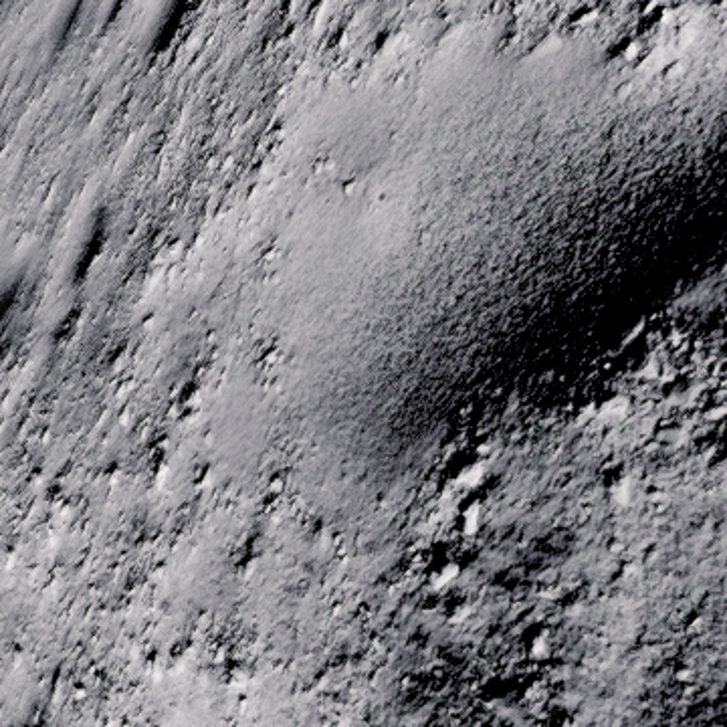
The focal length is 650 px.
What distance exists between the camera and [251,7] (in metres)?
2.74

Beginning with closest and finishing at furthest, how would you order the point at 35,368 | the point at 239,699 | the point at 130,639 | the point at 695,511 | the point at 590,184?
the point at 695,511, the point at 590,184, the point at 239,699, the point at 130,639, the point at 35,368

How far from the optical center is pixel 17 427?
3.45 metres

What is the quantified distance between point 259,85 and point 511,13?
1.22 metres

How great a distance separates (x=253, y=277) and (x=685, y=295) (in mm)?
1444

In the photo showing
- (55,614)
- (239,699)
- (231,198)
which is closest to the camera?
(239,699)

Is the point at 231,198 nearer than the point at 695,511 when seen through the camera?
No

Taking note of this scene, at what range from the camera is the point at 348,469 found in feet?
5.57

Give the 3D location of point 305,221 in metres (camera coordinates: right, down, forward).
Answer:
(-0.18, -0.47, 2.08)

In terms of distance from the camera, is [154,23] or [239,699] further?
[154,23]

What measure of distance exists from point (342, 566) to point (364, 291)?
0.71 m

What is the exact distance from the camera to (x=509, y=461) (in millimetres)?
1367

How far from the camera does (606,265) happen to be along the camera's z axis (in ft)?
4.24

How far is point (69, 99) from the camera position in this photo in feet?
14.3

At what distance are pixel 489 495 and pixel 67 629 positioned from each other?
191 centimetres

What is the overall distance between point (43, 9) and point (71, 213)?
3373mm

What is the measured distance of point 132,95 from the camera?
3512 mm

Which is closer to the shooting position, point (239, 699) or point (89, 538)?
point (239, 699)

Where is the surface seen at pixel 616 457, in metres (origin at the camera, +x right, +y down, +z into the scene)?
(0.47, 0.17, 1.21)

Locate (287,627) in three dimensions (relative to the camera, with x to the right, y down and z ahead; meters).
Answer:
(-0.19, 0.65, 1.73)

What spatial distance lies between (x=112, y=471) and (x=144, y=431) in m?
0.24

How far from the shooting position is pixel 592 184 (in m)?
1.35

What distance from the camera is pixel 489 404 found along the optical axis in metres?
1.43
